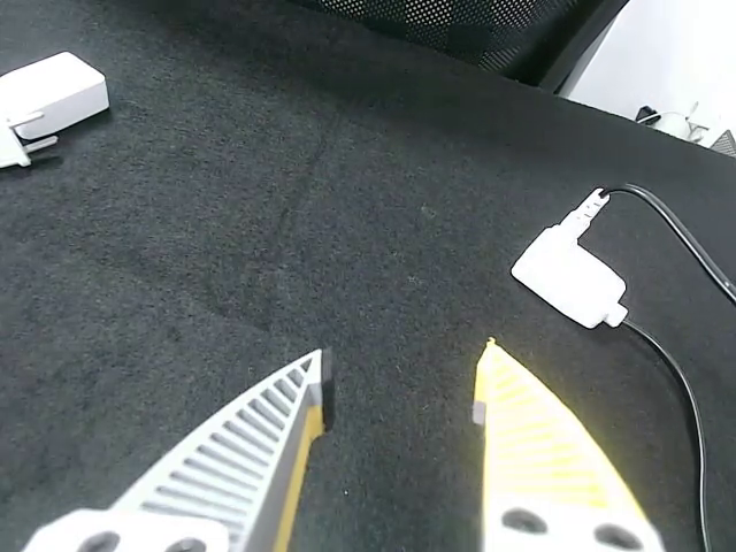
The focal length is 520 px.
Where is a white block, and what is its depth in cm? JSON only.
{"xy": [52, 91], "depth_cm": 23.6}
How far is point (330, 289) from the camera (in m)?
0.231
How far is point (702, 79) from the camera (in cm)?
125.9
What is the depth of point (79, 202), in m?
0.226
